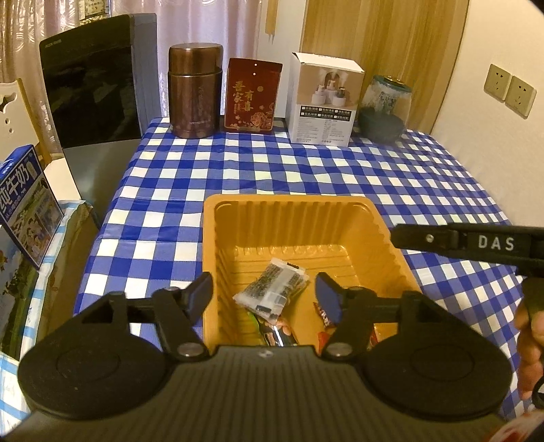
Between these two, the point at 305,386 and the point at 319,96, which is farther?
the point at 319,96

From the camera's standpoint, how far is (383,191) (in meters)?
0.44

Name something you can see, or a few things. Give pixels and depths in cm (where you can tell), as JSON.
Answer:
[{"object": "glass jar", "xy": [384, 108]}, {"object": "orange tray", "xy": [292, 203], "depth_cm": 29.7}, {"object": "white box", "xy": [325, 99], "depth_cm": 46.2}, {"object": "brown canister", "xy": [193, 90], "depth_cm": 43.9}, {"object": "black appliance", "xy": [92, 81], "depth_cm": 50.7}, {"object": "blue milk carton", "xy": [23, 204]}]

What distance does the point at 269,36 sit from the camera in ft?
2.66

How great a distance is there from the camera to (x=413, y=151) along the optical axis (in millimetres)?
583

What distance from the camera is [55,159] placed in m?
0.95

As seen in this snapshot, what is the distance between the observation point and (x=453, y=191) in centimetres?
47.5

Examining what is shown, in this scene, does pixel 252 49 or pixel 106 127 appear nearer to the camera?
pixel 106 127

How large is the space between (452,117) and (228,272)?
80.7 cm

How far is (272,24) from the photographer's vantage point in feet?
2.37

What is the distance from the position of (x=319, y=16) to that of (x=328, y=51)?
0.10m

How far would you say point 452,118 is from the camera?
59.5cm

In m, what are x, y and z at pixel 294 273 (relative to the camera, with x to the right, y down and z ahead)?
(0.033, 0.064, 0.271)

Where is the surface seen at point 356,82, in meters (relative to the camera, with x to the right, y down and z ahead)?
(0.184, -0.264, 0.434)

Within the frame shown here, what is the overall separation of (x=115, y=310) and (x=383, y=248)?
0.28m

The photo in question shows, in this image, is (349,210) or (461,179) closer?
(349,210)

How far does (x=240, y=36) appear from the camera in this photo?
111.4 centimetres

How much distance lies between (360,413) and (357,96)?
535 millimetres
